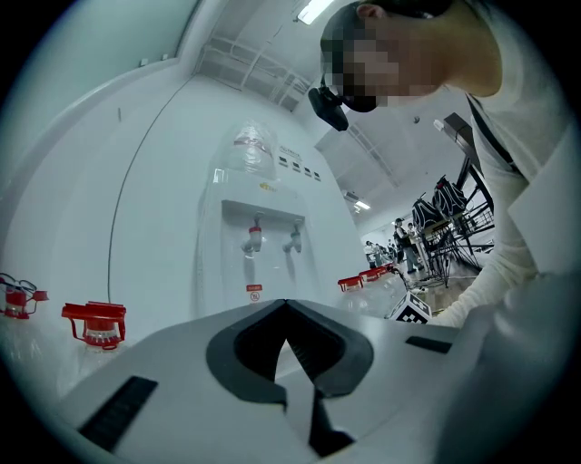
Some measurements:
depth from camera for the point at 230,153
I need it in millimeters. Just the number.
455

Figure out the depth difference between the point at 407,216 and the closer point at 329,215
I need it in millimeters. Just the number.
3690

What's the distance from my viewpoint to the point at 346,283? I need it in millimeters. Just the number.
587

